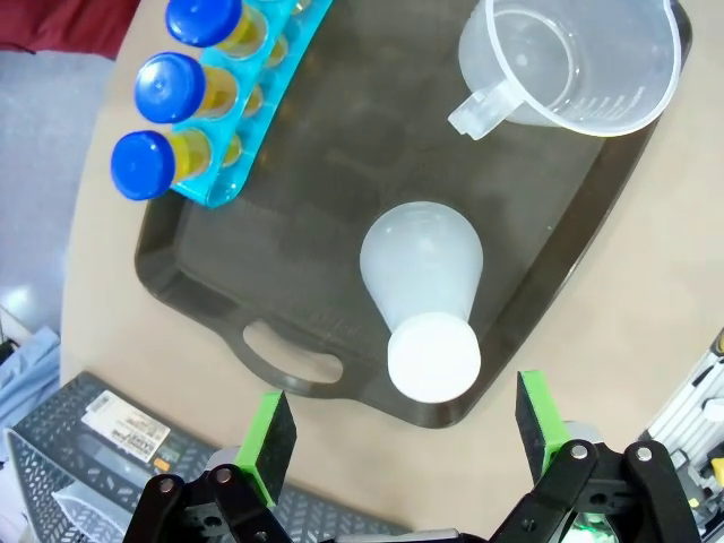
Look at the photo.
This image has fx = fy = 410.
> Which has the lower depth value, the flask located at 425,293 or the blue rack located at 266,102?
flask
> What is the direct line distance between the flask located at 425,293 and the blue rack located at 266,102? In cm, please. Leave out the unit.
15.7
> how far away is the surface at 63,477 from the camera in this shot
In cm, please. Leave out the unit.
39.3
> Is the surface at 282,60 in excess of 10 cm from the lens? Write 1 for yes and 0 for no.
1
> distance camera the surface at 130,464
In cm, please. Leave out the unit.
30.7
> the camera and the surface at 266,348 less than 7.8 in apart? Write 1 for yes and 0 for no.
0
